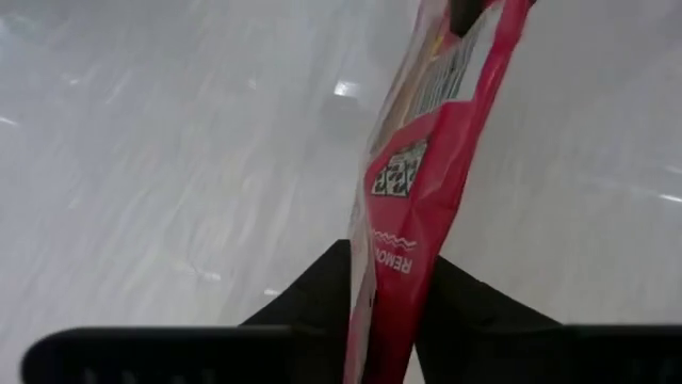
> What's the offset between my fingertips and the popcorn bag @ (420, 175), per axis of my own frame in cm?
Right by 1 centimetre, up by 3 centimetres and back by 3 centimetres.
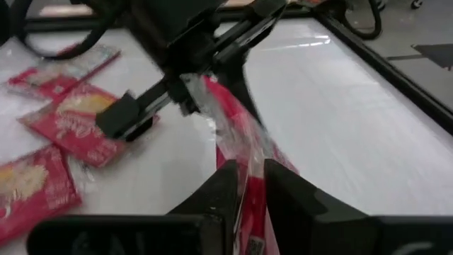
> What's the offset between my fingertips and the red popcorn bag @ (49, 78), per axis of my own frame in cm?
Left by 29 centimetres, up by 0 centimetres and forward by 27 centimetres.
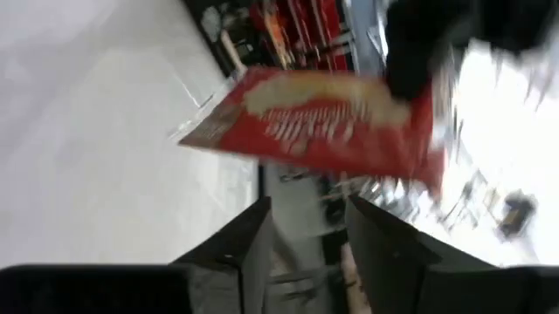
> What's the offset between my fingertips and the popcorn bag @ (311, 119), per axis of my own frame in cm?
Right by 1 centimetre, up by 1 centimetre and forward by 10 centimetres.
